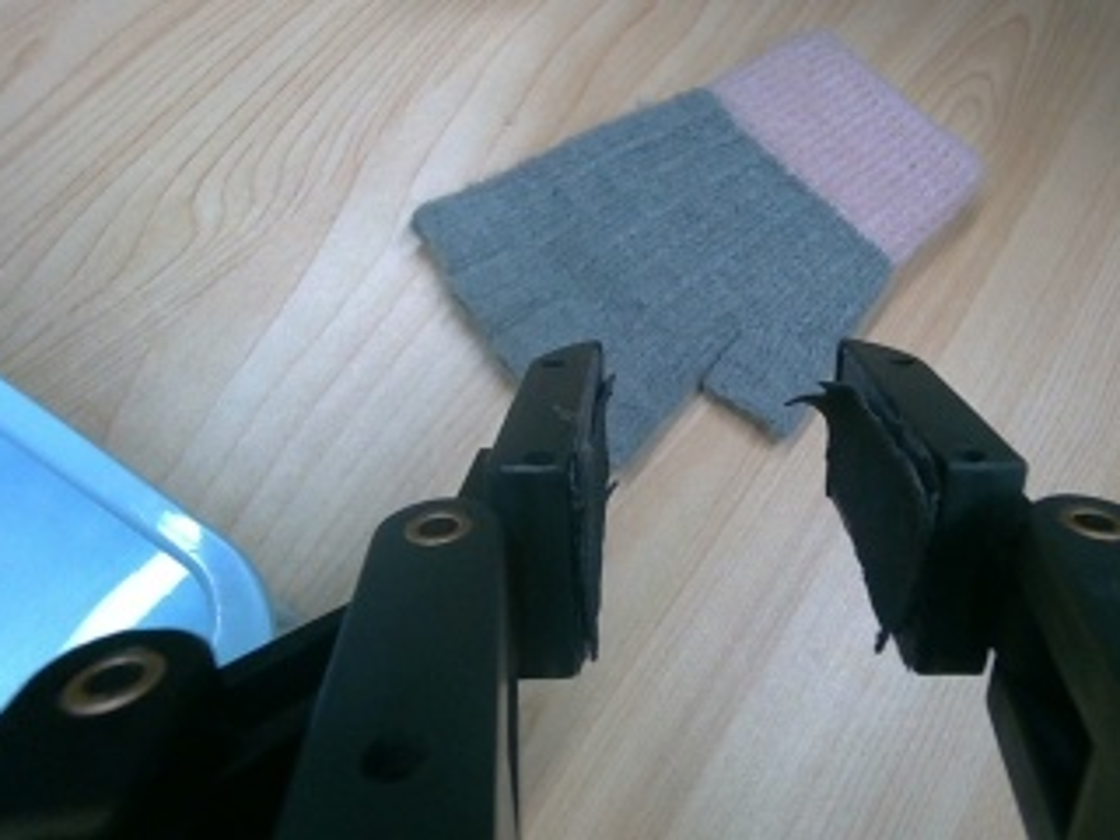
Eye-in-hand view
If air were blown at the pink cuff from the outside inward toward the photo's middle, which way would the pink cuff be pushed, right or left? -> Left.
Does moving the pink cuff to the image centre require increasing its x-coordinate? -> No.
